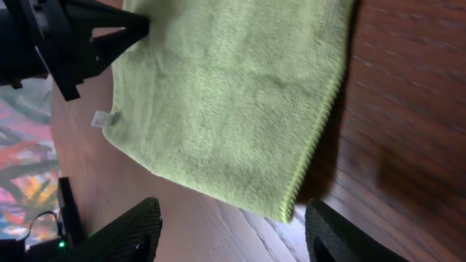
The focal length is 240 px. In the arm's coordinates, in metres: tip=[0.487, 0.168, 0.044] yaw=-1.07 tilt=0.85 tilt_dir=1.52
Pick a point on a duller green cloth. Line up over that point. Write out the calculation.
Duller green cloth: pixel (228, 77)
Where the gripper would land: (286, 194)
Gap right in the image ≈ -0.055 m
Gap up in the image ≈ 0.071 m
Image right, in the arm's axes = (cos(yaw), sin(yaw)) = (cos(-1.07), sin(-1.07)) = (0.480, -0.877)
Image up, in the arm's axes = (-sin(yaw), cos(yaw)) = (0.877, 0.480)
Move = gap right × image right + gap up × image up = -0.055 × (0.480, -0.877) + 0.071 × (0.877, 0.480) = (0.036, 0.082) m
New position = tip + move = (0.487, 0.168) + (0.036, 0.082) = (0.523, 0.250) m
Length of the move = √(0.036² + 0.082²) = 0.090 m
Lined up already (within 0.02 m)? 0.090 ≥ 0.02, so no
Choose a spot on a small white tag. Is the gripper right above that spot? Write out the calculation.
Small white tag: pixel (103, 119)
Where the gripper would land: (286, 194)
Gap right in the image ≈ -0.287 m
Gap up in the image ≈ 0.043 m
Image right, in the arm's axes = (cos(yaw), sin(yaw)) = (cos(-1.07), sin(-1.07)) = (0.480, -0.877)
Image up, in the arm's axes = (-sin(yaw), cos(yaw)) = (0.877, 0.480)
Move = gap right × image right + gap up × image up = -0.287 × (0.480, -0.877) + 0.043 × (0.877, 0.480) = (-0.100, 0.272) m
New position = tip + move = (0.487, 0.168) + (-0.100, 0.272) = (0.387, 0.440) m
Length of the move = √((-0.100)² + 0.272²) = 0.290 m
Lined up (within 0.02 m)? 0.290 ≥ 0.02, so no
